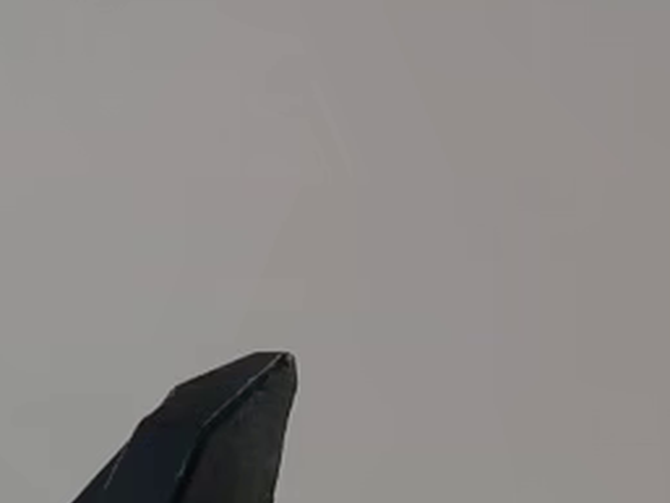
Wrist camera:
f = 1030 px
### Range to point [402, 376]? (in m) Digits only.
0.215

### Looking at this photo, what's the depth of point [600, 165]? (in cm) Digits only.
26.5

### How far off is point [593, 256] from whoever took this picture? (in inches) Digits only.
9.4

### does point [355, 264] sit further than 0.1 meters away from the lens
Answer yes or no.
Yes.

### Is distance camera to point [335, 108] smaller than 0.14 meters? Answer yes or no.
No.

